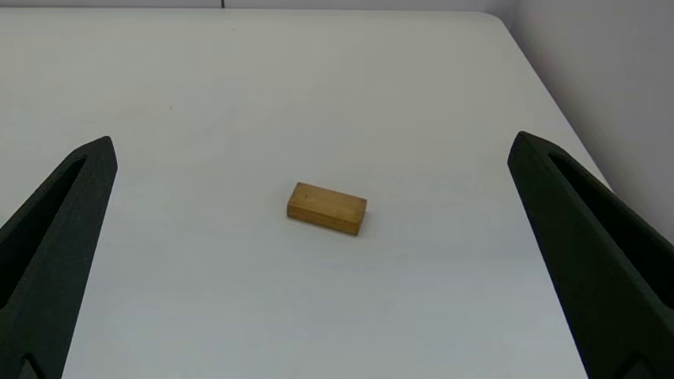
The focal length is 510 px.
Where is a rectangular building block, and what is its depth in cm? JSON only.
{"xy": [323, 207], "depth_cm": 37.2}
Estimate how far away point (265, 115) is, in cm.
49.0
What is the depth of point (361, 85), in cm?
53.0
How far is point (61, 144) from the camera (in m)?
0.46
